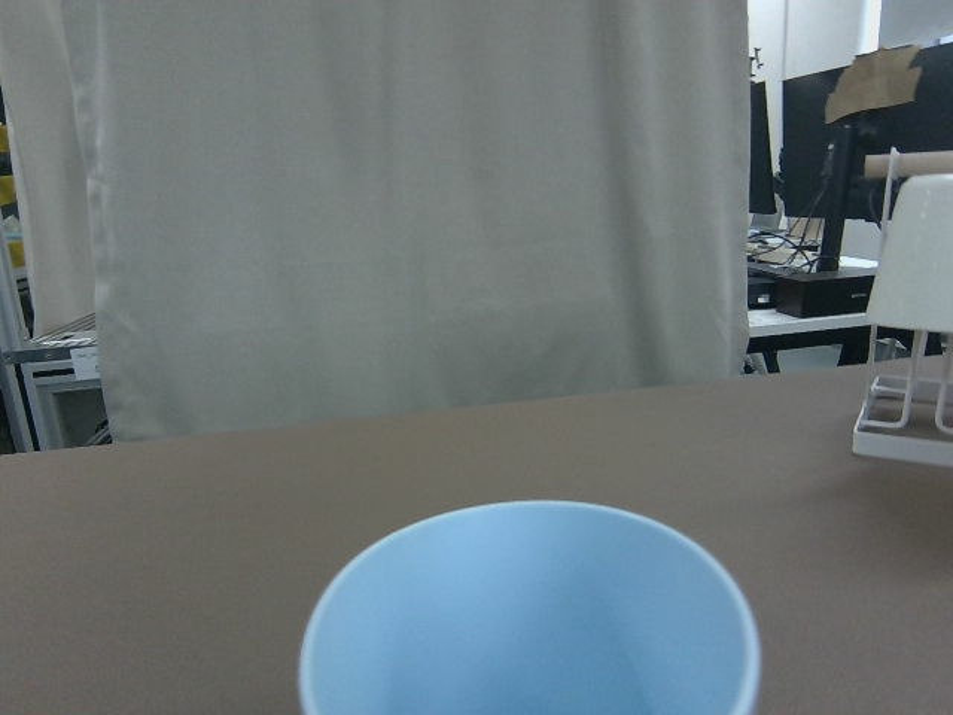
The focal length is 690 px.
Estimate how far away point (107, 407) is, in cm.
107.3
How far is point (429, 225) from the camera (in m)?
1.07
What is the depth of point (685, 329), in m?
1.14
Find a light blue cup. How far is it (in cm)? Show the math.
Position in the image: (673, 633)
Endpoints: (316, 608), (748, 608)
Apparent span = 748 - 316 = 432 px
Real span ≈ 9.8 cm
Distance = focal length * real span / apparent span = 690 * 9.8 / 432 = 15.7 cm
